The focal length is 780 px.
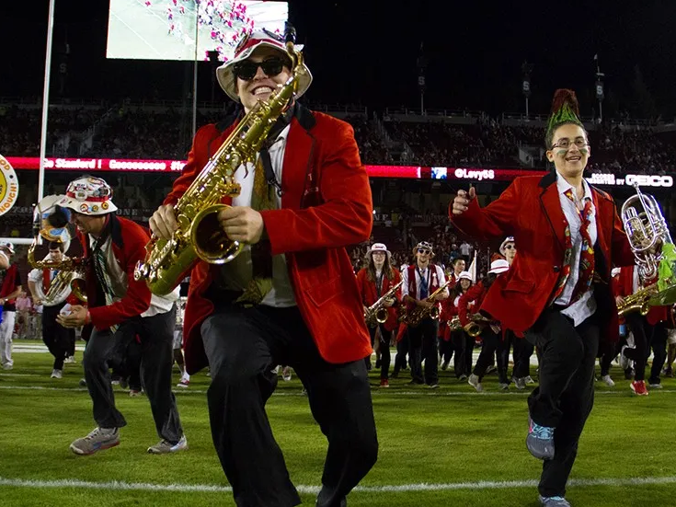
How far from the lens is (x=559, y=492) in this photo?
411 centimetres

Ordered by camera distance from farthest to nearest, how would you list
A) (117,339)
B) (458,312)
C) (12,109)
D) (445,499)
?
(12,109) > (458,312) > (117,339) > (445,499)

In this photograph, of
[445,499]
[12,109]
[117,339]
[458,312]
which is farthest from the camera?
[12,109]

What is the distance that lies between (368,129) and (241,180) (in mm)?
43801

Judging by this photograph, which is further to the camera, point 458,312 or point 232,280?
point 458,312

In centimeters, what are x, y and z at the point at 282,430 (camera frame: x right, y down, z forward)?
(-50, 160, 710)

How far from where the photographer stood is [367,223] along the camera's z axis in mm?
3135

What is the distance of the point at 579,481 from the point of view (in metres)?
4.80

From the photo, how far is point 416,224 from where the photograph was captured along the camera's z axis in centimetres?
4286

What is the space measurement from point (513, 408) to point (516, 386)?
2.85 metres

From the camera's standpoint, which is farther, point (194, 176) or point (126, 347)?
point (126, 347)

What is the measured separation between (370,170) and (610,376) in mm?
27982

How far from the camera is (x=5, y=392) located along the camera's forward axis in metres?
10.00

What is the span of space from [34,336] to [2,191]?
13466 millimetres

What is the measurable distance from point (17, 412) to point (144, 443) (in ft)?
8.20

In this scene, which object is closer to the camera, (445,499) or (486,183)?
(445,499)

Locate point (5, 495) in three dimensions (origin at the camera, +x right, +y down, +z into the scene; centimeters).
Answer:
(-181, 132, 431)

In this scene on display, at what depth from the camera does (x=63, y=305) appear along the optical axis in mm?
13321

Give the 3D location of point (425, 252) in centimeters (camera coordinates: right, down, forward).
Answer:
(148, -2, 1322)

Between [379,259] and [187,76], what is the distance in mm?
16898

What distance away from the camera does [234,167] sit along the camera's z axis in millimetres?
3147

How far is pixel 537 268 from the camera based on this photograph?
4258 mm

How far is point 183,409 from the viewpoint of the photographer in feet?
28.0
